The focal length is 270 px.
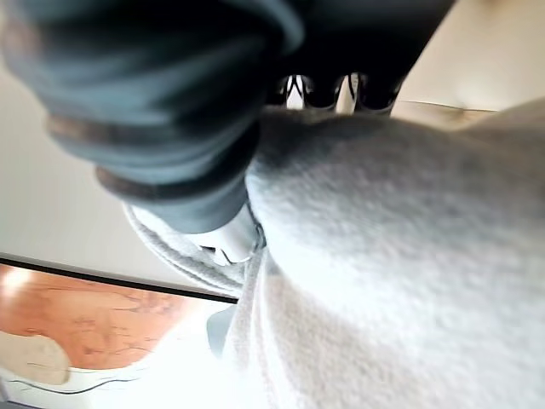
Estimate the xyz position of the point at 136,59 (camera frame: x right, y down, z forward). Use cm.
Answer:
(-2.7, -3.5, 5.9)

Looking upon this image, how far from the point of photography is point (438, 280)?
8.2 cm

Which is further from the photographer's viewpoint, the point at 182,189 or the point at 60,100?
the point at 182,189

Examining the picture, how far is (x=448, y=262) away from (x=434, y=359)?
31 mm

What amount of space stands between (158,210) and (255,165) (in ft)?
0.135

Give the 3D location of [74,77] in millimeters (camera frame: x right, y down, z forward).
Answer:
(-43, -32, 62)

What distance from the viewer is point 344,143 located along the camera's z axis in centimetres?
9.3

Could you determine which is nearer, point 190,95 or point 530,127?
point 190,95

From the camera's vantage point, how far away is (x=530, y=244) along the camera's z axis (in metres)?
0.075

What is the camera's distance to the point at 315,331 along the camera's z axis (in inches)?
4.28

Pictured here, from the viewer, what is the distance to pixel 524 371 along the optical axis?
0.236ft

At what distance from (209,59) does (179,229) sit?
7.5cm

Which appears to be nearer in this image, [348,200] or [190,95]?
[190,95]

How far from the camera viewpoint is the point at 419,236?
3.39 inches

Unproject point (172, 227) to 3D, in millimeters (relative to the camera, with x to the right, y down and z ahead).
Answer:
(-39, 4, 120)

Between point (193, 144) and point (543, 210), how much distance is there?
101 millimetres

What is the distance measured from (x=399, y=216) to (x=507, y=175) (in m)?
0.032

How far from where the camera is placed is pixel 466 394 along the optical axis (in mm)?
80

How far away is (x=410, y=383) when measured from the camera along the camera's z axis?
8.8 cm

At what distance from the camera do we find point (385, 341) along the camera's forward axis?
93 mm

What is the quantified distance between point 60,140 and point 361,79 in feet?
0.319
